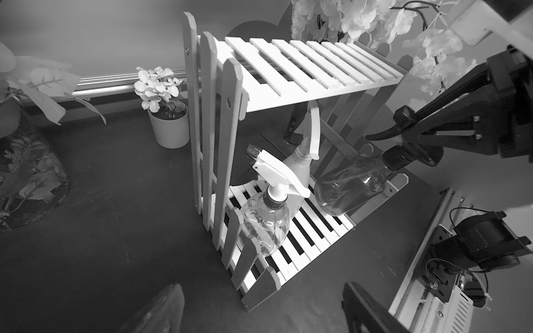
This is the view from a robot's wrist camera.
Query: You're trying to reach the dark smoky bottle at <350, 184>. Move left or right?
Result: The answer is right.
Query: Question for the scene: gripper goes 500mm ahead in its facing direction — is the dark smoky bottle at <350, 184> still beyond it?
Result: Nope.
